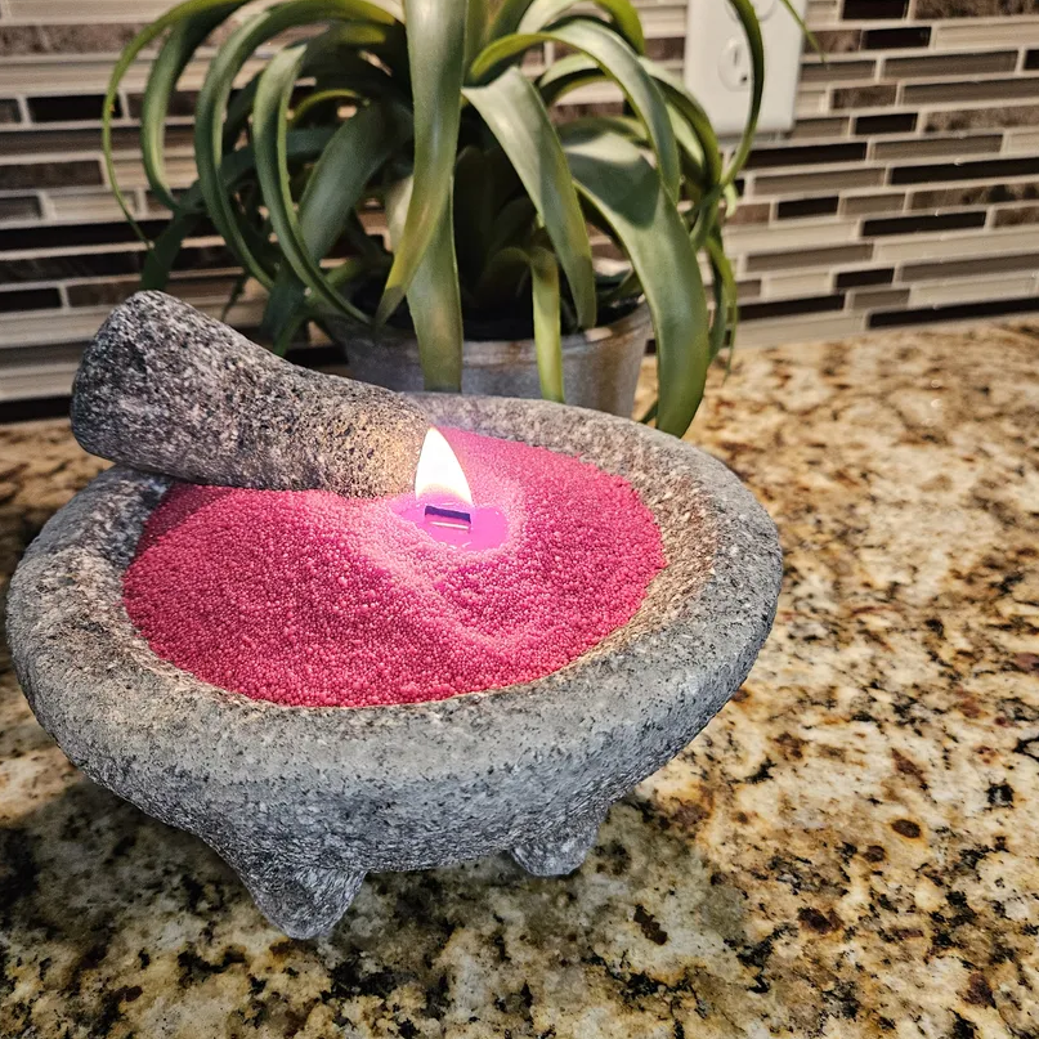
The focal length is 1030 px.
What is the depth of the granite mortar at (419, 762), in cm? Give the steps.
Edge pixels: (30, 704), (779, 539)
Real span ≈ 22.3 cm
Span in pixels = √((779 - 30)² + (704 - 539)²) = 767 px
Distance = focal length · real span / span in pixels = 1030 · 22.3 / 767 = 29.9 cm
